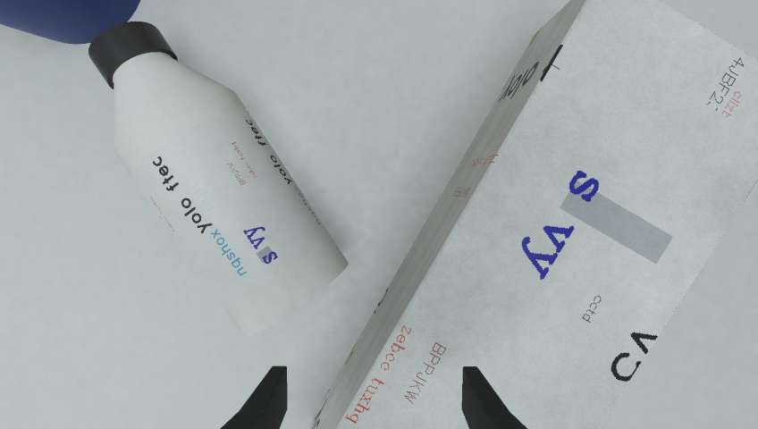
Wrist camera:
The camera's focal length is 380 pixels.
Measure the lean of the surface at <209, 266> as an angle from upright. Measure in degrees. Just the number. 59
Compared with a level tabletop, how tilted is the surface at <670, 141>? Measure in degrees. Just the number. 0
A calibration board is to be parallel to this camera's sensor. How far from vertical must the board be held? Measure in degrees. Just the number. 86
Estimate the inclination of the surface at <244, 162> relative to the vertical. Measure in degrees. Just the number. 45
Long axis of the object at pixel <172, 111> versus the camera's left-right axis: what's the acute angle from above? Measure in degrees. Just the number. 57
